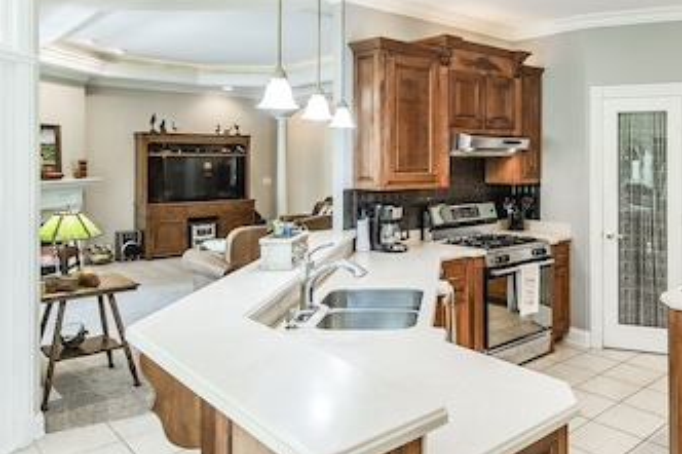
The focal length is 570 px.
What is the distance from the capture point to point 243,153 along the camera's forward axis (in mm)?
10284

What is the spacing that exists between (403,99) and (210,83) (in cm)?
589

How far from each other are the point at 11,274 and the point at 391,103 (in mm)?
2271

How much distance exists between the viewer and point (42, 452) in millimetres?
3549

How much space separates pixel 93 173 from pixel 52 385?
5.53m

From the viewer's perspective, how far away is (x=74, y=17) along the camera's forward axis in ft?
18.2

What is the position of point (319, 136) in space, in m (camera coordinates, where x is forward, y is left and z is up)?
(10.76, 0.32, 1.71)

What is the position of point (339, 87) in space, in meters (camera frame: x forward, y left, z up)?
(3.90, -0.01, 0.96)

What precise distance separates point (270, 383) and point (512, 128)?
3.67 m

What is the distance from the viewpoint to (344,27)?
3821 mm

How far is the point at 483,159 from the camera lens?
4.79 metres

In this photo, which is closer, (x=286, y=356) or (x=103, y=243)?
(x=286, y=356)

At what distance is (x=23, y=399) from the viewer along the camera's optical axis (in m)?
3.58

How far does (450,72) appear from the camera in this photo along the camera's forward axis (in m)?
4.01

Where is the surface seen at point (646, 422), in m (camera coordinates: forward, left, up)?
(3.25, -1.80, -1.15)

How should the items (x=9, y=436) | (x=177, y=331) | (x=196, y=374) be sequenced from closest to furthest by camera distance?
(x=196, y=374)
(x=177, y=331)
(x=9, y=436)

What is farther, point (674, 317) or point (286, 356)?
point (674, 317)

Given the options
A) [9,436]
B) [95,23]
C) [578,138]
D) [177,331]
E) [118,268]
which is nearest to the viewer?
[177,331]

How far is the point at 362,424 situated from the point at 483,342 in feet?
10.2

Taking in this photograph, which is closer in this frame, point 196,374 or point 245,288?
point 196,374

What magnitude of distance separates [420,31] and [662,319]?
9.58 feet

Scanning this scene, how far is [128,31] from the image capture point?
6.53m

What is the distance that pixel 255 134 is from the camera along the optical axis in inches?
419
